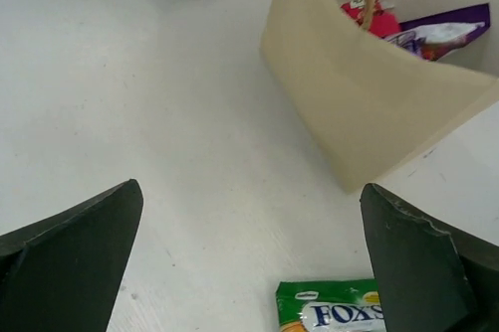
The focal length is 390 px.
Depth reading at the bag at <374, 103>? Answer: ~11.0 in
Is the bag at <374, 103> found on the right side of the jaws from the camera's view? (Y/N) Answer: Y
